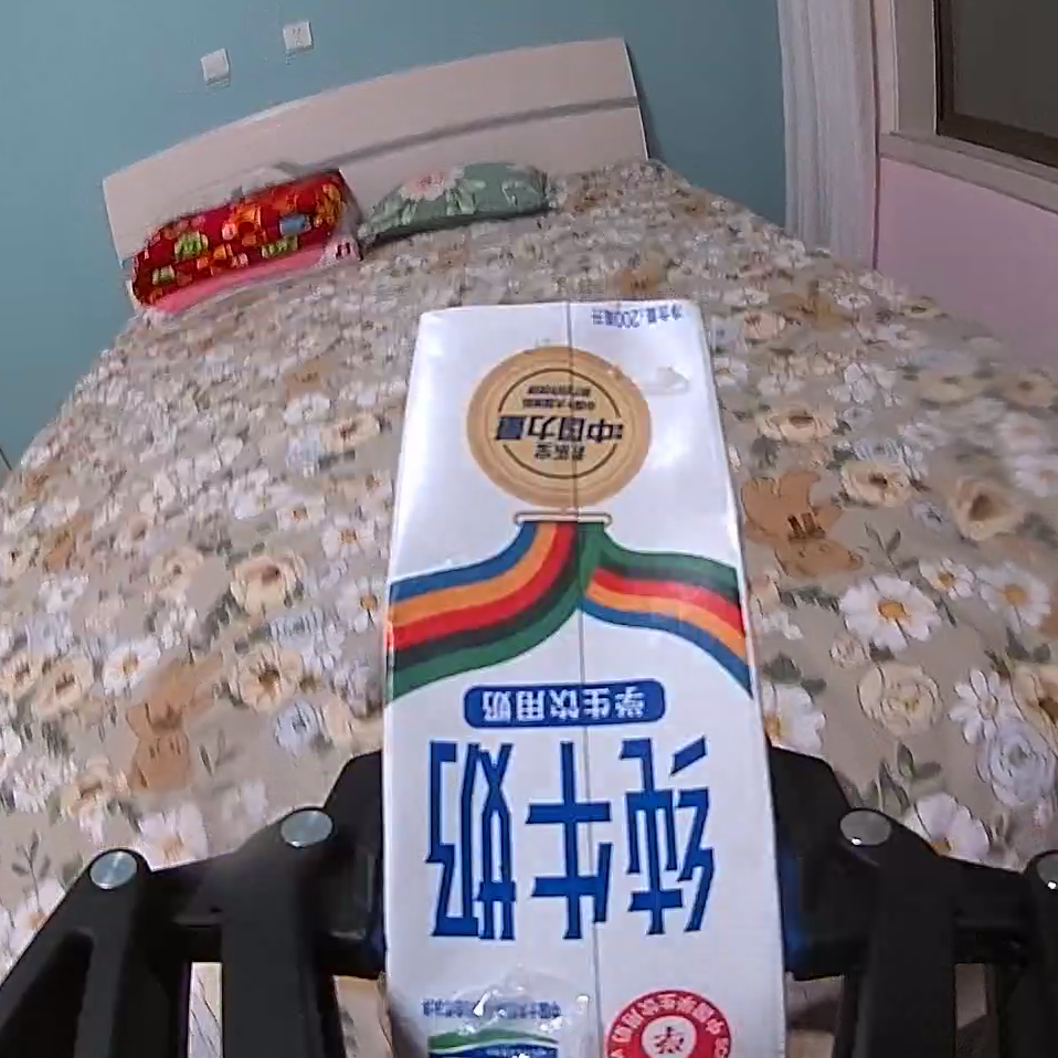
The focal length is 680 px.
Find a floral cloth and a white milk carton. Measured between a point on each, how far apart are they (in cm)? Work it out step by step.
Floral cloth: pixel (1006, 619), depth ≈ 48.9 cm
White milk carton: pixel (583, 938), depth ≈ 6.8 cm
Difference across the image ≈ 34.4 cm
Depth difference = 48.9 − 6.8 = 42.1 cm
Total distance = √(difference across the image² + depth difference²) = √(34.4² + 42.1²) = 54.4 cm
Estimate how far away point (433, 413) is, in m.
0.096
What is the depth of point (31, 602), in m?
0.685
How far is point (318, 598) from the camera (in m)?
0.613
